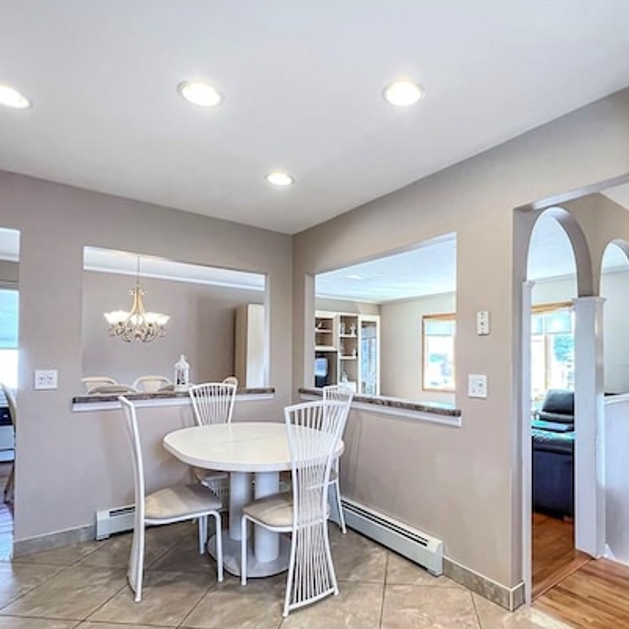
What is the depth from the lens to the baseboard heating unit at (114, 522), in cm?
308.6
